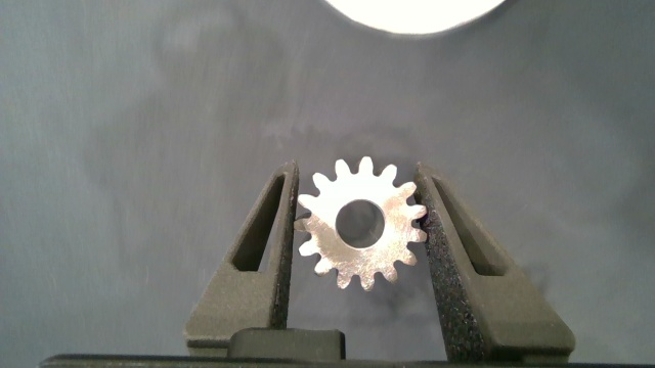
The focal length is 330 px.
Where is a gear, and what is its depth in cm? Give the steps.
Position in the image: (355, 187)
Opposite edges: (360, 161), (360, 281)
Size in the image = 281 - 161 = 120 px
True size ≈ 3.9 cm
Depth = focal length * true size / size in the image = 330 * 3.9 / 120 = 10.7 cm
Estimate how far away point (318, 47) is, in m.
0.172
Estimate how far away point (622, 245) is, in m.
0.173
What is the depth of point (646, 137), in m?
0.172
